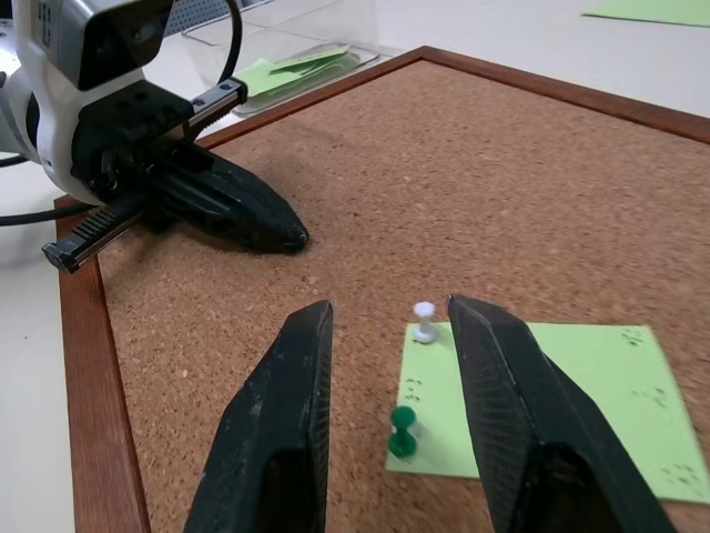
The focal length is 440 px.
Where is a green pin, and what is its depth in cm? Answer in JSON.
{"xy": [403, 444], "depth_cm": 11.7}
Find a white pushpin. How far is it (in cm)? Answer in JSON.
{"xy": [425, 332], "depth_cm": 14.0}
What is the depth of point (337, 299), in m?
0.165
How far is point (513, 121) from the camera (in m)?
0.237
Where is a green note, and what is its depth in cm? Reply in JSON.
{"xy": [617, 363], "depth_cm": 12.4}
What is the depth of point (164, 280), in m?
0.193
